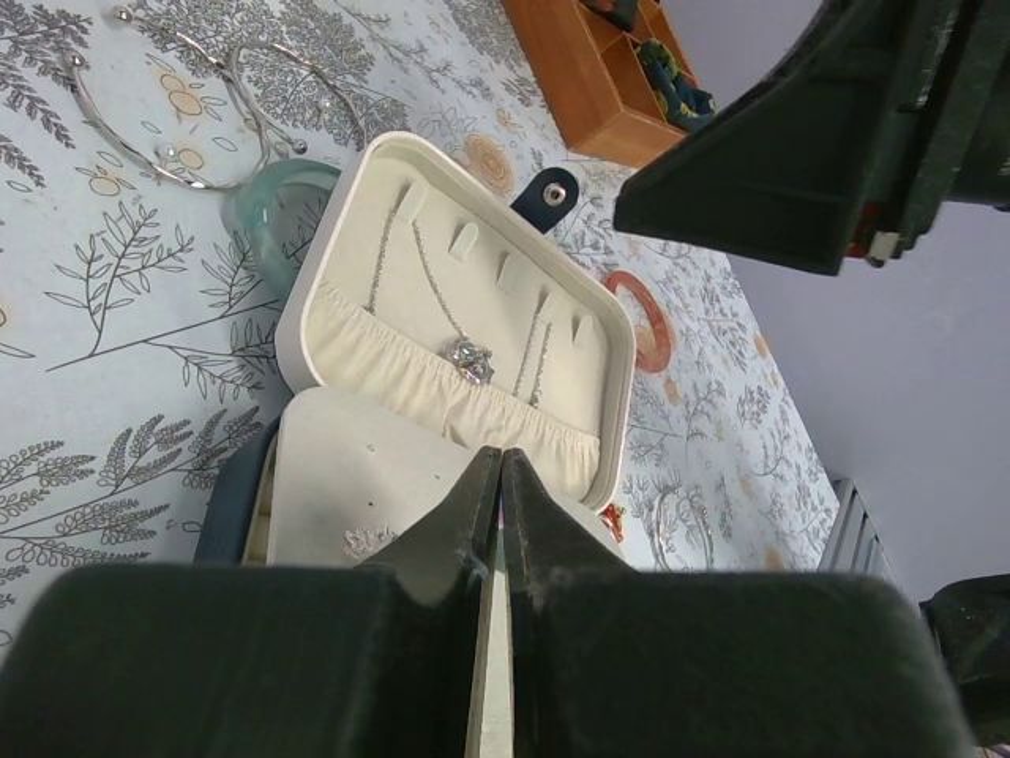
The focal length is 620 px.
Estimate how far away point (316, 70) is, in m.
0.274
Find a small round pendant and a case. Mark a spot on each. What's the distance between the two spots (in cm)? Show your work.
Small round pendant: at (471, 359), depth ≈ 24.1 cm
Case: at (499, 272), depth ≈ 26.2 cm
Offset in the image plane ≈ 3.9 cm
Depth offset = 26.2 - 24.1 = 2.1 cm
Distance = √(offset in the image plane² + depth offset²) = √(3.9² + 2.1²) = 4.4 cm
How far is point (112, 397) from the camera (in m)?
0.166
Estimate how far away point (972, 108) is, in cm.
17.4
